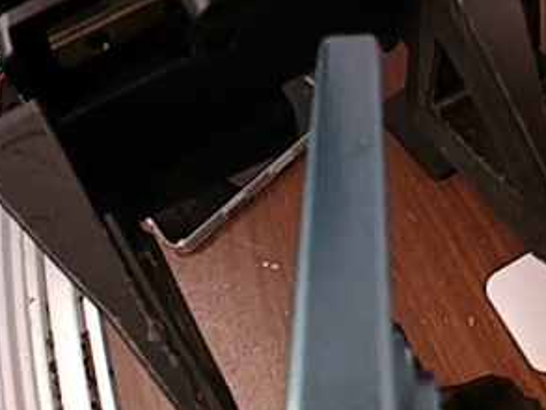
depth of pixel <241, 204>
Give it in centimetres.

41.8

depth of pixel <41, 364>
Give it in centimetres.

41.2

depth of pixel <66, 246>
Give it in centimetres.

11.2

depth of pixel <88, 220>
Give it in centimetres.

11.2

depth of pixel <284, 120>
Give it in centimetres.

16.5

